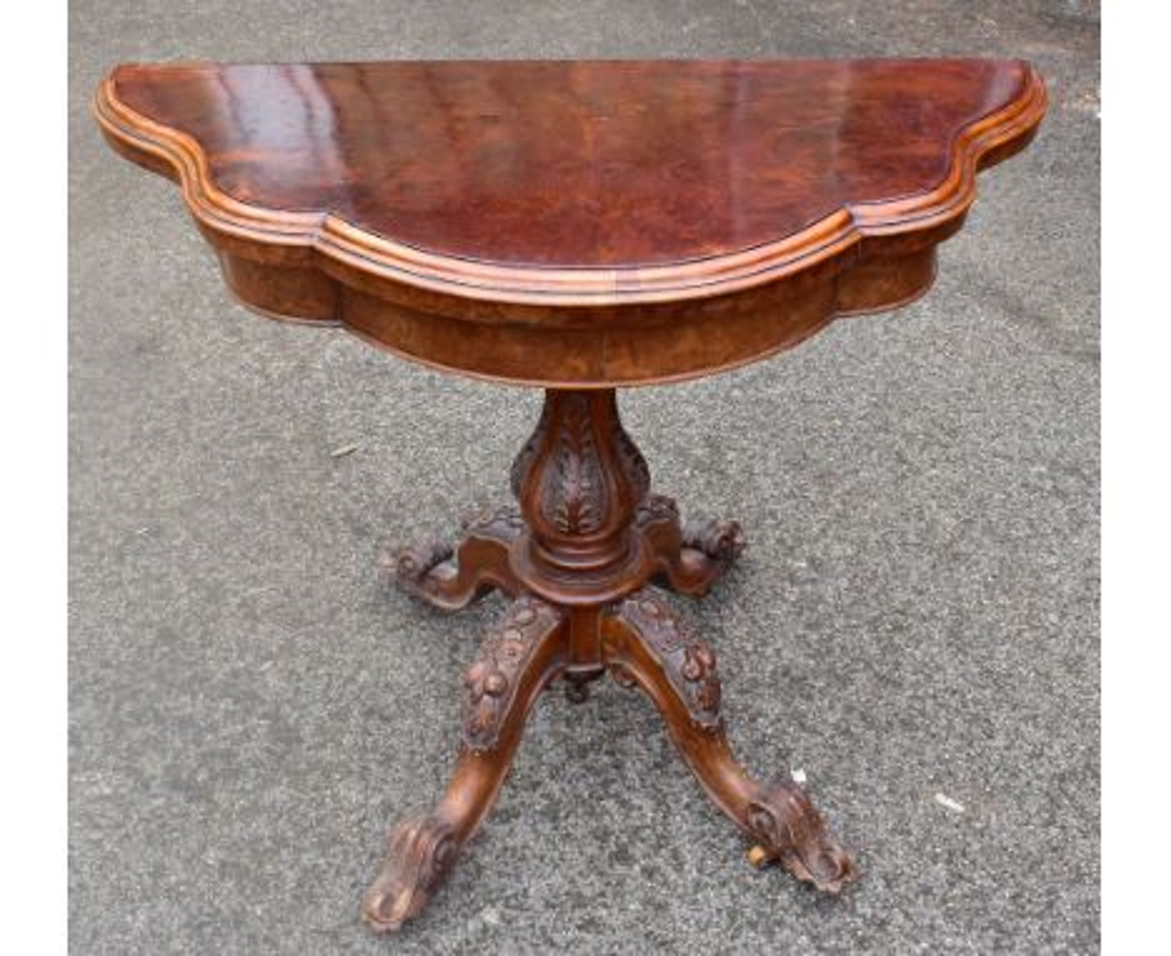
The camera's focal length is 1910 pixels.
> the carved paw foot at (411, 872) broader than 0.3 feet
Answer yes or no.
no
